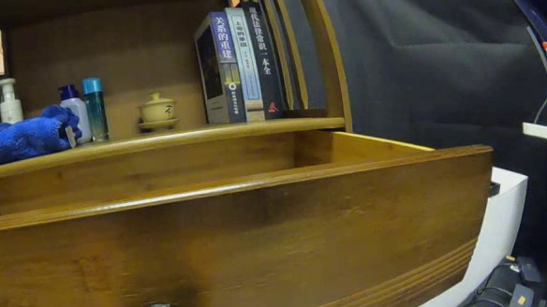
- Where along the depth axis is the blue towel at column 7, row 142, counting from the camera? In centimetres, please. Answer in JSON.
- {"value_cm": 28.4}
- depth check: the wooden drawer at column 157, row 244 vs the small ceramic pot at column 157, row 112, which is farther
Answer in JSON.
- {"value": "small ceramic pot"}
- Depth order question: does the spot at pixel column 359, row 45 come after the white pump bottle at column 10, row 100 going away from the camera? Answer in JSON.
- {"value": true}
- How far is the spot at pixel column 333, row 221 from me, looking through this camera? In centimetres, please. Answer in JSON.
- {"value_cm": 15.4}
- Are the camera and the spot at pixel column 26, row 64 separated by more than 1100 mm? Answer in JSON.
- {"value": false}
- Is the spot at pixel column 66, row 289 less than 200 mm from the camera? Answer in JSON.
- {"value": true}
